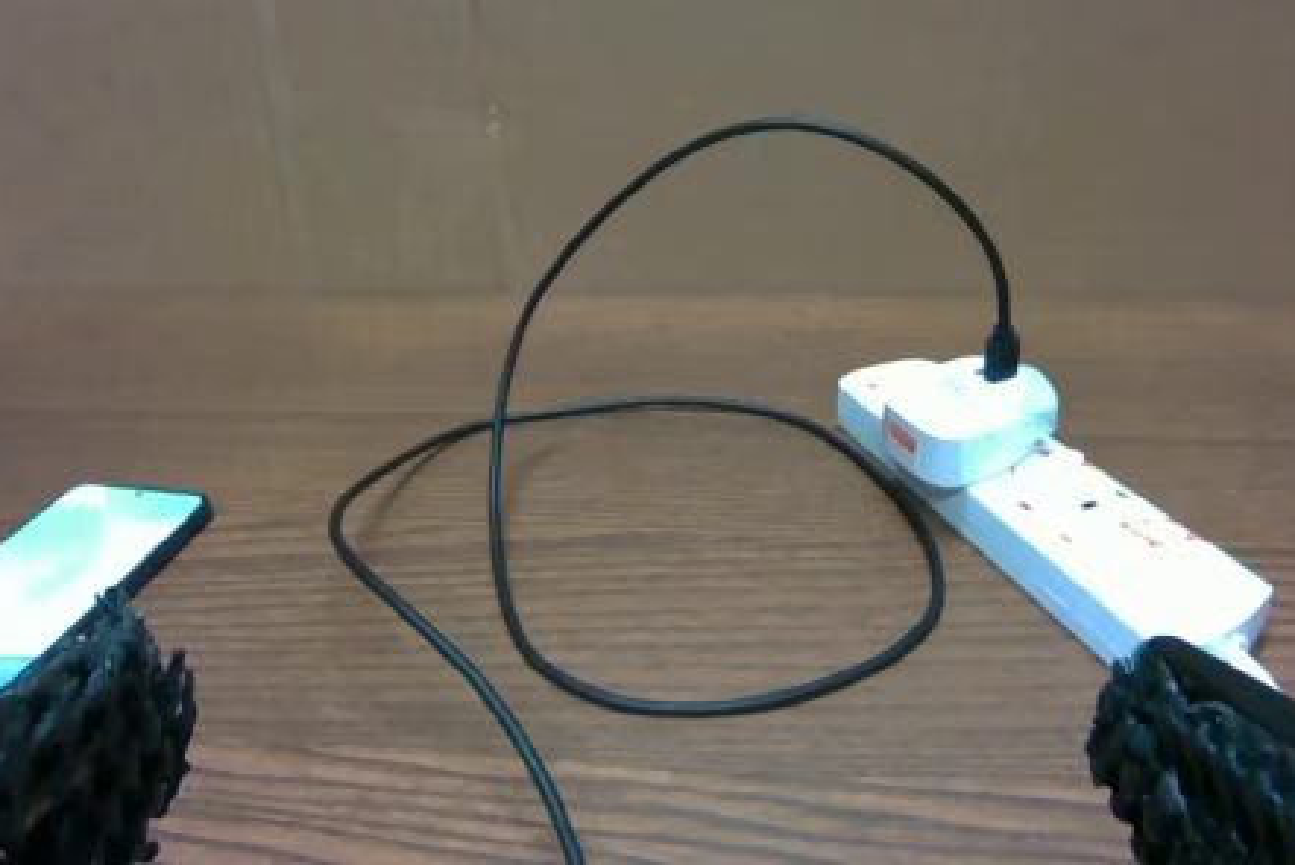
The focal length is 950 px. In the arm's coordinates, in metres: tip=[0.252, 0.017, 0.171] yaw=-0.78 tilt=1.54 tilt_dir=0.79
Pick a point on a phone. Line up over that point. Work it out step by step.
Phone: pixel (109, 532)
Spot straight below the gripper: below the image
Offset right in the image ~ -0.247 m
Offset up in the image ~ 0.255 m
Image right, in the arm's axes = (cos(yaw), sin(yaw)) = (cos(-0.78), sin(-0.78)) = (0.711, -0.703)
Image up, in the arm's axes = (-sin(yaw), cos(yaw)) = (0.703, 0.711)
Move = offset right * image right + offset up * image up = -0.247 * (0.711, -0.703) + 0.255 * (0.703, 0.711) = (0.004, 0.355) m
Goal = tip + move = (0.252, 0.017) + (0.004, 0.355) = (0.256, 0.372) m
Distance to move = sqrt(0.004**2 + 0.355**2) = 0.355 m
Lined up before the move (within 0.02 m)? 0.355 >= 0.02, so no
